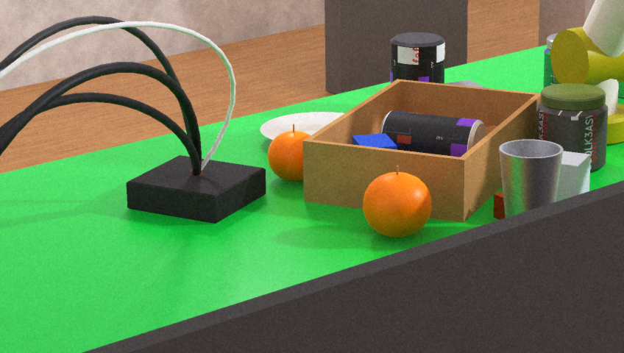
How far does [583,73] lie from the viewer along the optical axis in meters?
2.160

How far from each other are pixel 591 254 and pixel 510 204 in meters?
0.486

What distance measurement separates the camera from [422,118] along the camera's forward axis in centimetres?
208.5

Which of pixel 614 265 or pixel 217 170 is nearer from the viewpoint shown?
pixel 614 265

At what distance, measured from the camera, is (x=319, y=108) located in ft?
7.807

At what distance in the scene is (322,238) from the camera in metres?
1.878

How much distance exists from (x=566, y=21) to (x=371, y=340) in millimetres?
3467

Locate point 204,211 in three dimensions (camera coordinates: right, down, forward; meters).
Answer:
(-0.122, 0.040, 1.930)

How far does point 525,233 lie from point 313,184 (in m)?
0.695

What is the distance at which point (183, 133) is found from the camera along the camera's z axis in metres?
1.893

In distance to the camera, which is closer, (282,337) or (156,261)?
(282,337)

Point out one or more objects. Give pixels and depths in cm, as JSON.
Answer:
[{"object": "cup", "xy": [529, 174], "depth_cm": 182.8}]

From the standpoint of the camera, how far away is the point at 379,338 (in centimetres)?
123.6

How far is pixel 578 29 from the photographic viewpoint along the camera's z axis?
217.3cm

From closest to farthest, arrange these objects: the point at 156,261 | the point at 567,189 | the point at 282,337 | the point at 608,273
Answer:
the point at 282,337
the point at 608,273
the point at 156,261
the point at 567,189

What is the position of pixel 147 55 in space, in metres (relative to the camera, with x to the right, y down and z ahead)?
(-0.501, -0.369, 5.146)

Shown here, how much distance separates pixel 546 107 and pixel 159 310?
62.4 centimetres

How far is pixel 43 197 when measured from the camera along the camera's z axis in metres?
2.028
